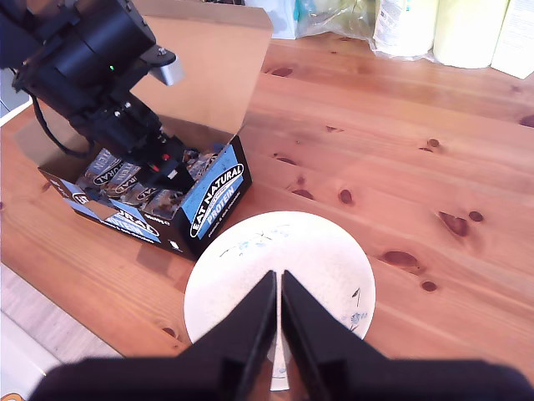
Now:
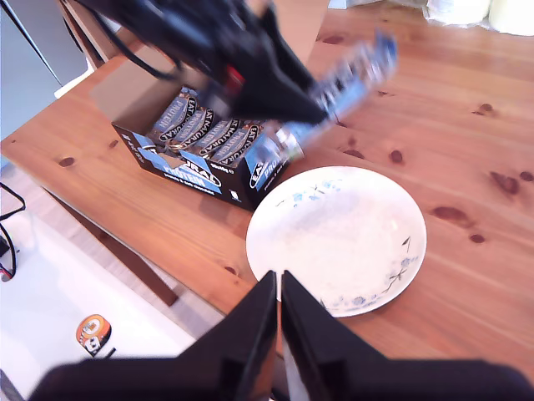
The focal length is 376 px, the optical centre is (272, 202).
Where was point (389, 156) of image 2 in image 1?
[338, 196]
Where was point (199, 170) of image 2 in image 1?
[134, 219]
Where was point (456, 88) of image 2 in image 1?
[404, 123]
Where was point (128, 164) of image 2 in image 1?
[61, 208]
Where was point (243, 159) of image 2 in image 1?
[179, 209]
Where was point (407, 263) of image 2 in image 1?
[357, 319]
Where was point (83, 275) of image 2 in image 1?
[2, 344]
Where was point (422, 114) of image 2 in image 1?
[371, 150]
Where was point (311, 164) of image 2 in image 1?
[258, 207]
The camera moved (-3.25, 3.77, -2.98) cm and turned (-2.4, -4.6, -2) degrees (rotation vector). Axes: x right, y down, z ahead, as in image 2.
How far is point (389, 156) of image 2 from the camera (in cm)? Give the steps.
Match in image 1: (338, 196)
Lens distortion: small
Without the rotation = (338, 196) rotated by (2.4, 4.6, 2) degrees = (370, 183)
Disparity in y = 183 - 156 = 27 px
Pixels from centre = 183 - 202 = -19 px
Depth = (focal length · move down - pixels from centre · move ahead) / disparity = (376 · 3.77 - (-19) · (-2.98)) / 27 = (1417.52 - 56.62) / 27 = 1360.9 / 27 = 50.4 cm
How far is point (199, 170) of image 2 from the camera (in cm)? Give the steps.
Match in image 1: (134, 219)
Lens distortion: small
Without the rotation = (134, 219) rotated by (2.4, 4.6, 2) degrees = (167, 199)
Disparity in x = 167 - 199 = -32 px
Pixels from centre = 167 - 272 = -105 px
Depth = (focal length · move right - pixels from centre · move ahead) / disparity = (376 · (-3.25) - (-105) · (-2.98)) / (-32) = (-1222 - 312.9) / (-32) = -1534.9 / (-32) = 48.0 cm
